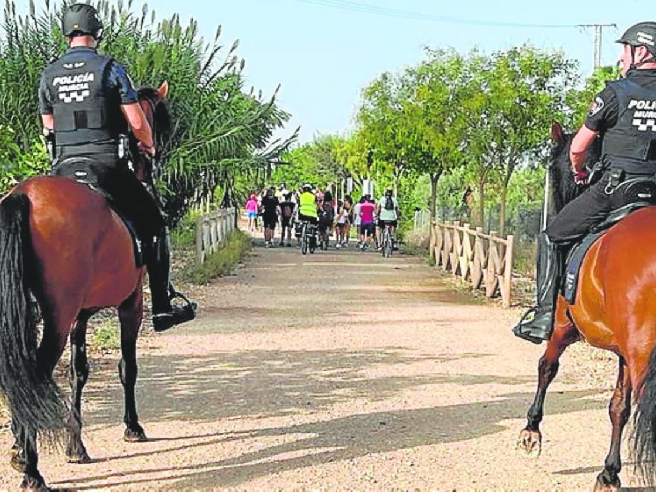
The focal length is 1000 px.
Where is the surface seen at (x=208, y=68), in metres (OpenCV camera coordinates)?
(-3.23, -4.79, 27.05)

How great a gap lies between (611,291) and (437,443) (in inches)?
91.4

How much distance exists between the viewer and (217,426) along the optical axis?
791 cm

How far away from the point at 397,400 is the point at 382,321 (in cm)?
550

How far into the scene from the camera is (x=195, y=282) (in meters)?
19.1

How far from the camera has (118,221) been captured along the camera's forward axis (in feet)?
21.7

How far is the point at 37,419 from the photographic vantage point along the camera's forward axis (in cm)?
572

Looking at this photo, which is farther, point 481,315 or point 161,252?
point 481,315

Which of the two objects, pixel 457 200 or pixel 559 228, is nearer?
pixel 559 228

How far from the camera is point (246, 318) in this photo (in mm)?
14597

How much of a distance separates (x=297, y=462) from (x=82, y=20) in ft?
11.1

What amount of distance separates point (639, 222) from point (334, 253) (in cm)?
2392

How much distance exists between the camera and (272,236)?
107 ft

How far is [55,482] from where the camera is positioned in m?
6.34

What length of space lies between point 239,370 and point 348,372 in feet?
3.73

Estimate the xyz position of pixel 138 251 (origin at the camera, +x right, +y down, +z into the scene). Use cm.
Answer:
(-131, 4, 692)

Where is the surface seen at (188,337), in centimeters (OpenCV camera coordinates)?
(-177, 116, 1266)

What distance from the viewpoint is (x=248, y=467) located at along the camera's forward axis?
680 centimetres

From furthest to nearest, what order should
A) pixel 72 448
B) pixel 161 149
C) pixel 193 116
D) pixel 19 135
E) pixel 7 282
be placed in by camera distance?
pixel 193 116 → pixel 19 135 → pixel 161 149 → pixel 72 448 → pixel 7 282

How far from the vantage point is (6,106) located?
2036cm

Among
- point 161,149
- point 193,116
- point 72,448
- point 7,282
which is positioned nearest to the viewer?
point 7,282

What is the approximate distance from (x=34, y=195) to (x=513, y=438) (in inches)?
160

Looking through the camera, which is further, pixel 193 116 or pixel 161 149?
pixel 193 116
